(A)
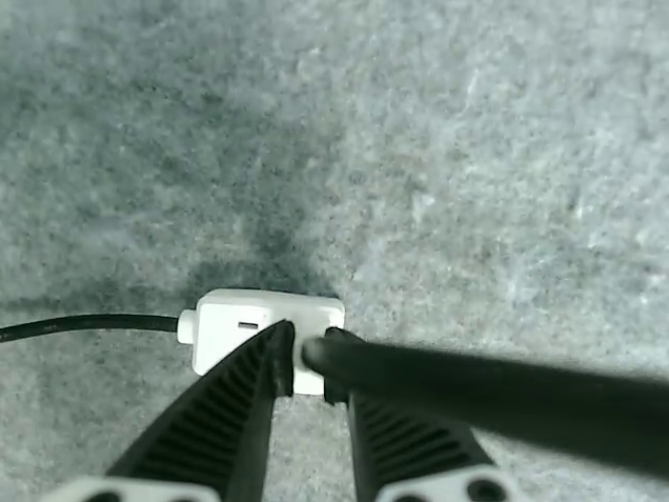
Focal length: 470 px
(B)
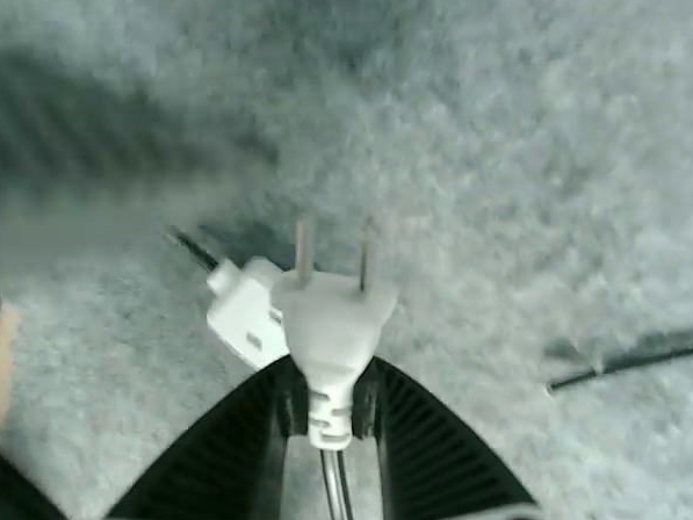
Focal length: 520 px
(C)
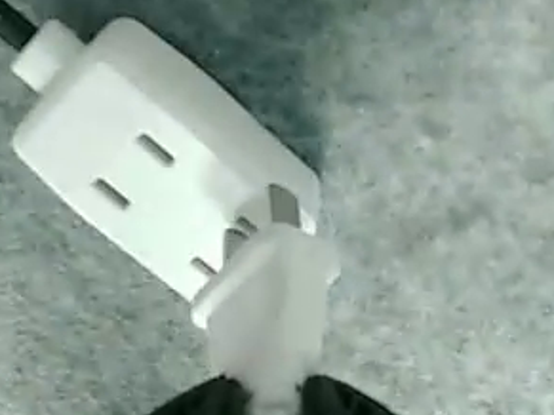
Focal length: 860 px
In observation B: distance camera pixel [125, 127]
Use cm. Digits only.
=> 18.1
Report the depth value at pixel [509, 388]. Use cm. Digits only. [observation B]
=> 21.2
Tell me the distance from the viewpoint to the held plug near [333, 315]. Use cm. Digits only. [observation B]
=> 11.6
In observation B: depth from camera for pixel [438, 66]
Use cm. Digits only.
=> 17.0
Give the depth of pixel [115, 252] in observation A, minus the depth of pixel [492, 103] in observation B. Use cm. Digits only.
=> -2.5
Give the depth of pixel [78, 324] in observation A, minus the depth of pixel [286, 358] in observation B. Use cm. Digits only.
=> 3.6
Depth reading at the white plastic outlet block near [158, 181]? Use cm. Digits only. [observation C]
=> 14.6
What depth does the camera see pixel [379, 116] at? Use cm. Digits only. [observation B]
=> 17.5
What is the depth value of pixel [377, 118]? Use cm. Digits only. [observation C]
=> 15.4
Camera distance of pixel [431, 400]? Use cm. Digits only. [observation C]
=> 18.5
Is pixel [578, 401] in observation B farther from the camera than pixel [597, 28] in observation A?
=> Yes
